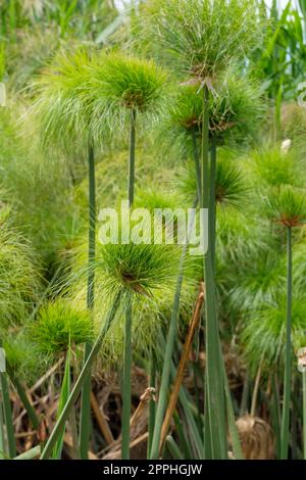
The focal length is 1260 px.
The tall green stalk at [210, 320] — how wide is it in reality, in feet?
0.1 ft
